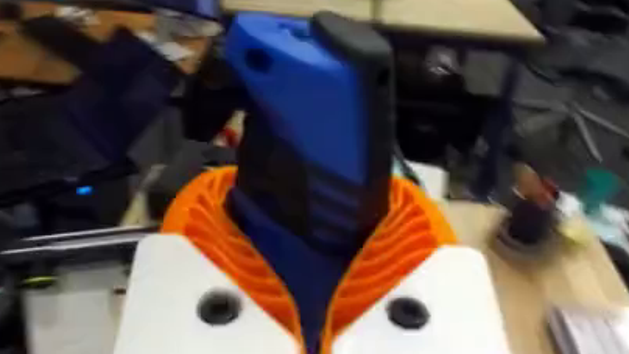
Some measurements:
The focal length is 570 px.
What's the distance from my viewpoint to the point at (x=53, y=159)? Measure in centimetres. 98.4 cm
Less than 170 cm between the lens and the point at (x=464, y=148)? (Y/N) N
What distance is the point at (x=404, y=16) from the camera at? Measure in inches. 92.7 in
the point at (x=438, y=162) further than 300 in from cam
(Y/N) N
